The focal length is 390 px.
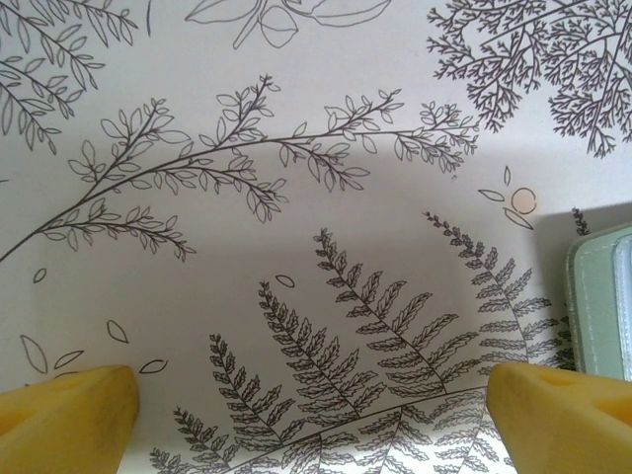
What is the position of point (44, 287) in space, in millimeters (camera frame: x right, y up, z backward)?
(-65, -12, -91)

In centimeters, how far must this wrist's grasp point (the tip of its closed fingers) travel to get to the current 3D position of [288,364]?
1.1

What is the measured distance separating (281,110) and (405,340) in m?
0.068

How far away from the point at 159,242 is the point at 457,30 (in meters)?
0.093

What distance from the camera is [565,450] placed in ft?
0.227

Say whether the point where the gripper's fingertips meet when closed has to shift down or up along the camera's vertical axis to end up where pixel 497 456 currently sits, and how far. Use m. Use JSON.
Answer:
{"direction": "down", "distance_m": 0.028}

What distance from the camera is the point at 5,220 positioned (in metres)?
0.089

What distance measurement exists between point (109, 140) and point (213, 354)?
0.058m

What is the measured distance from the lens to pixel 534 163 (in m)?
0.104

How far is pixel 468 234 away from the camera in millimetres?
103

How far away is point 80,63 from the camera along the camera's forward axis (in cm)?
8.9

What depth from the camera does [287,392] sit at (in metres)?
0.100

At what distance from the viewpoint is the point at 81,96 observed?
89 millimetres

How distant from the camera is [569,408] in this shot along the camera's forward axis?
69 millimetres

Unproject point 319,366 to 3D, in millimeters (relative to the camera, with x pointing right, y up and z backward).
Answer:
(0, -34, -100)

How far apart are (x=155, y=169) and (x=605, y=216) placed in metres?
0.122

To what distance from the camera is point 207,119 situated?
9.3 centimetres

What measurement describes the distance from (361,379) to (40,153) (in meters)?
0.096

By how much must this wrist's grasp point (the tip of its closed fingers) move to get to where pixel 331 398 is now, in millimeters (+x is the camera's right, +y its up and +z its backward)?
(1, -8, -8)

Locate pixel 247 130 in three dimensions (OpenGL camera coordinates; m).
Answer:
(-0.018, 0.026, -0.094)

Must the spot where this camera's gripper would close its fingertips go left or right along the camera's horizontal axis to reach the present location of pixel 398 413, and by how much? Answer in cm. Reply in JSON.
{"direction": "right", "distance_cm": 2.0}

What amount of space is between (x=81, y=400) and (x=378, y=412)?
71 millimetres
